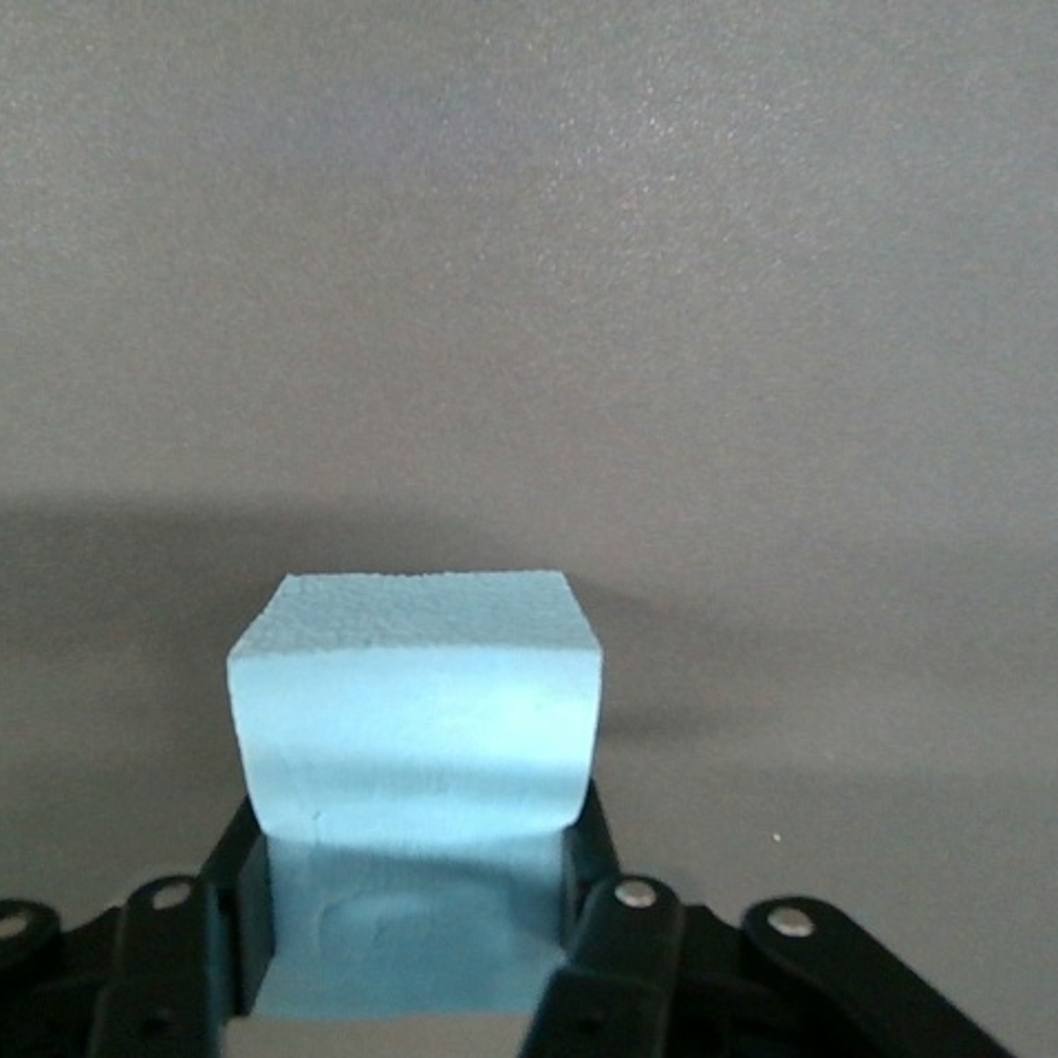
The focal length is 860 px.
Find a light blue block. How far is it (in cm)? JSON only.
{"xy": [415, 715], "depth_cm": 13.6}
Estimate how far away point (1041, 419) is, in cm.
18.6
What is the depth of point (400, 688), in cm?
13.6
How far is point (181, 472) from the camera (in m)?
0.182
